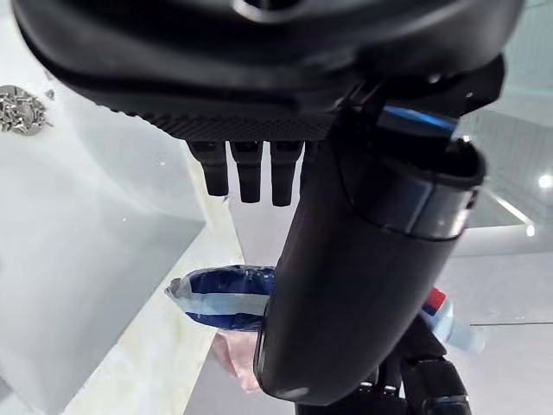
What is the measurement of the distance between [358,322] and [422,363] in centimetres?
15.0

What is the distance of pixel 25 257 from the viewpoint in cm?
30.0

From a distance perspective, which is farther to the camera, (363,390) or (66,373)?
(66,373)

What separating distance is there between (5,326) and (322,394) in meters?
0.316

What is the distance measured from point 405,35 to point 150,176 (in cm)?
44.0

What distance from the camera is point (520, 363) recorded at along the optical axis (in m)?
0.601

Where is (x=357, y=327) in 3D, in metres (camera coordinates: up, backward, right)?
(-0.029, -0.069, 0.018)

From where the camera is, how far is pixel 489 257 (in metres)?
0.524

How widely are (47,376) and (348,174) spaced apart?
0.328 m

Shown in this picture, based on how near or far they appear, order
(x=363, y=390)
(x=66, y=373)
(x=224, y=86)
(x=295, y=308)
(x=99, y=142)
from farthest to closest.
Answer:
(x=99, y=142) > (x=66, y=373) > (x=363, y=390) > (x=295, y=308) > (x=224, y=86)

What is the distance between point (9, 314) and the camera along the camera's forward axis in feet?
0.826

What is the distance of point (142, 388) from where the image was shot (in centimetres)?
29.3

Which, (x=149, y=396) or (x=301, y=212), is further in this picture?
(x=149, y=396)

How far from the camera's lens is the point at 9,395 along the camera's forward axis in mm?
192

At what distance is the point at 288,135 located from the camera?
3.03 inches

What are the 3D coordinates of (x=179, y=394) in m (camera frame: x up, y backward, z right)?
(-0.239, -0.352, -0.146)

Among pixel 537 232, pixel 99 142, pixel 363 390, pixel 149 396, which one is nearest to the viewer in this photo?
pixel 363 390

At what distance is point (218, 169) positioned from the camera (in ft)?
0.475

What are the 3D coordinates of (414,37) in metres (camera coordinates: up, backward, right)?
(0.028, -0.041, 0.020)

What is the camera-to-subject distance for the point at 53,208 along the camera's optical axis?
13.56 inches

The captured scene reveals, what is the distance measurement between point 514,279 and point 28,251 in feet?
2.660

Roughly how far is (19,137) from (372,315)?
1.459 feet

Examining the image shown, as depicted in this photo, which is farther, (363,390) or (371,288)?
(363,390)
